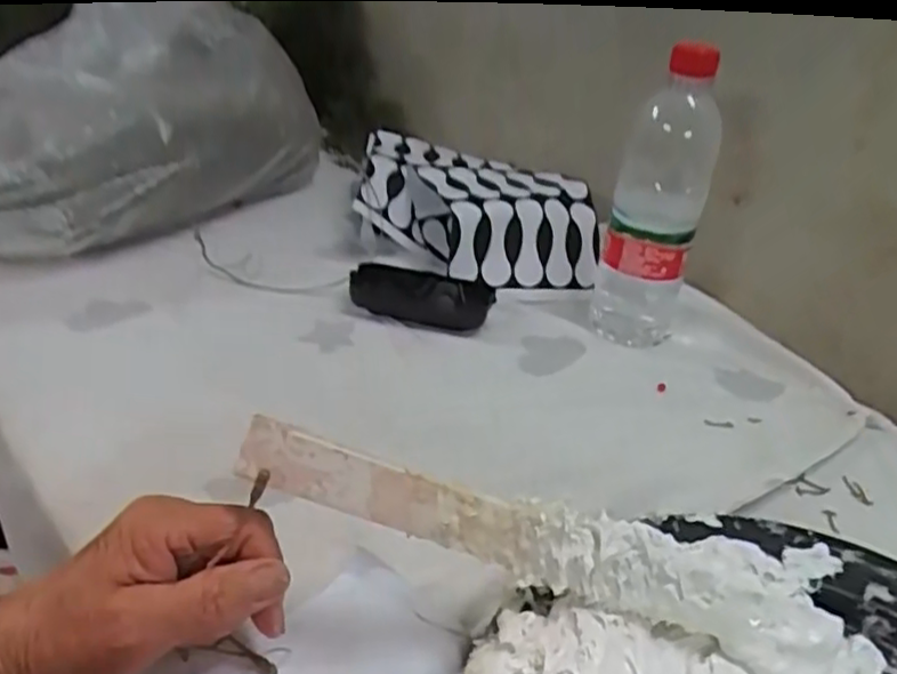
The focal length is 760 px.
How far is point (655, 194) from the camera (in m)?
0.544
